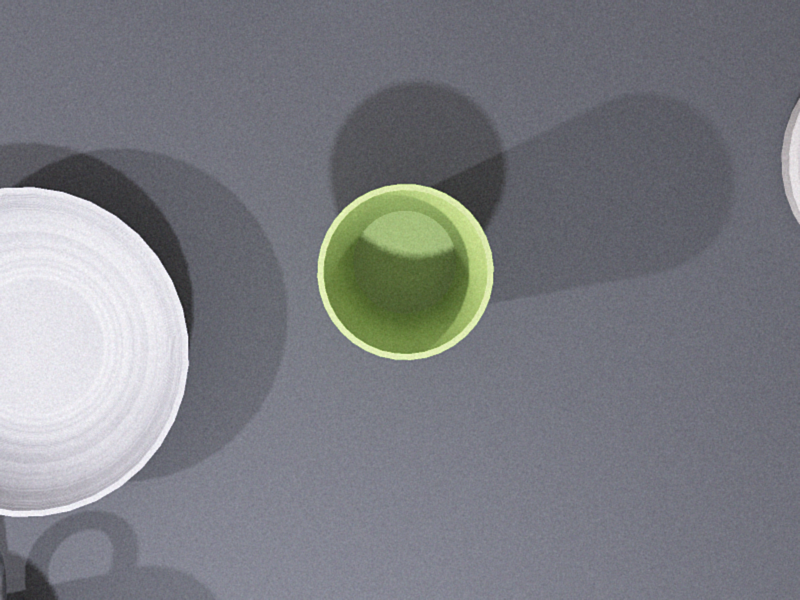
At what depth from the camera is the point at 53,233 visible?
4.522 ft

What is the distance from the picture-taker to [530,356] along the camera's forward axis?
1.40 metres

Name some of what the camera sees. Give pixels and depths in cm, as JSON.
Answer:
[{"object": "cup", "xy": [405, 272], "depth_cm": 139.4}]

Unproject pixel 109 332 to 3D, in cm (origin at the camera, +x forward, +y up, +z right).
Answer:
(139.5, -1.8, -16.2)

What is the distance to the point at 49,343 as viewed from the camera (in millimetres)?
1396

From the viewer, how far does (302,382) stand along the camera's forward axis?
140.2 centimetres

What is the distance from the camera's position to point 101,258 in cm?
138.1

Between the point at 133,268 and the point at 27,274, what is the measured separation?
0.07 metres

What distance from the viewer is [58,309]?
1.40m

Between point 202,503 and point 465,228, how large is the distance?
0.751 ft

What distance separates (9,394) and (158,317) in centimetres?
9.9

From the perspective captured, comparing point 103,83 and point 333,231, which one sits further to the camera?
point 103,83

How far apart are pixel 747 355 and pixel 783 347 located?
2.1cm

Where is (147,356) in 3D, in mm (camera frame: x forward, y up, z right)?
(1383, -31, -140)

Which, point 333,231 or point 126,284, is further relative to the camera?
point 126,284

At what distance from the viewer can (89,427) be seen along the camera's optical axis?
1393 mm

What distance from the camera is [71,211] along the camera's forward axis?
135.8 cm

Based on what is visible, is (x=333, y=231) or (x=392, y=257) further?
(x=392, y=257)
